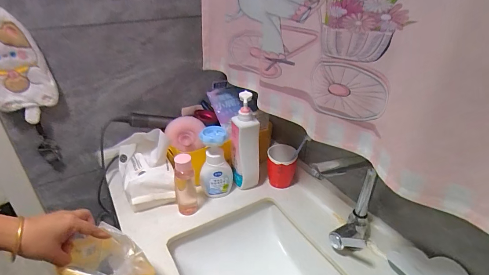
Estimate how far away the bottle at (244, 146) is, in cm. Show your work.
Edge pixels: (245, 90), (244, 190)
Actual size ≈ 25.7 cm
Size in pixels = √((245 − 244)² + (190 − 90)²) = 100 px
Focal length ≈ 290 px
Distance = focal length × actual size / size in pixels = 290 × 25.7 / 100 = 74.5 cm
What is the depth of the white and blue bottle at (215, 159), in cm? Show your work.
Edge pixels: (216, 125), (216, 198)
Actual size ≈ 18.8 cm
Size in pixels = 198 − 125 = 73 px
Distance = focal length × actual size / size in pixels = 290 × 18.8 / 73 = 74.7 cm
